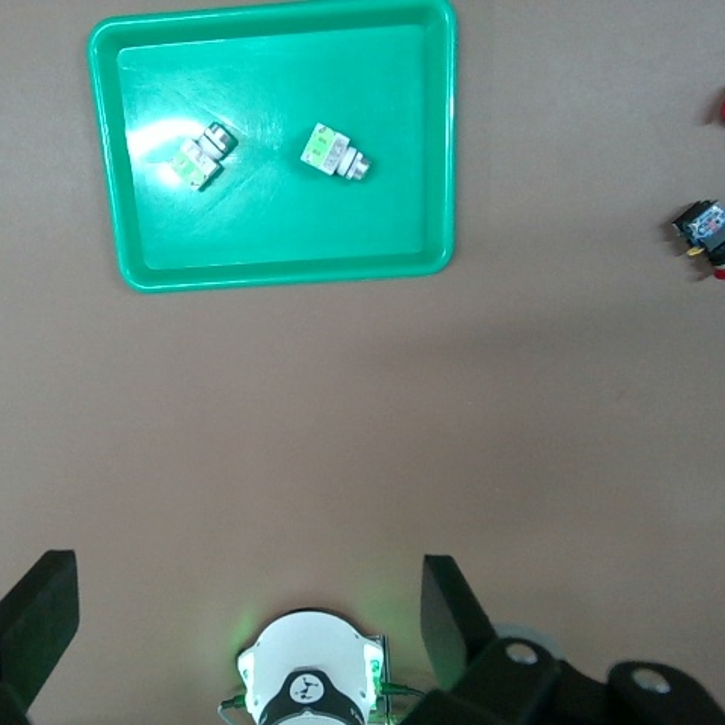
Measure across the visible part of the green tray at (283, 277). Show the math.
True size ≈ 33.9 cm
Edge pixels: (103, 154), (456, 133)
Apparent size = √((456 - 103)² + (154 - 133)²) = 354 px
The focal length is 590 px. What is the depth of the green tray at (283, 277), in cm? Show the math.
Distance from the camera = focal length × true size / apparent size = 590 × 33.9 / 354 = 56.5 cm
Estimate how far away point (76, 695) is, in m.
0.795
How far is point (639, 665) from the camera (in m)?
0.100
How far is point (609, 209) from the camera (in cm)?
59.1
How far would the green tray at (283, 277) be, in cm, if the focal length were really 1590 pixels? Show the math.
Distance from the camera = focal length × true size / apparent size = 1590 × 33.9 / 354 = 152.3 cm
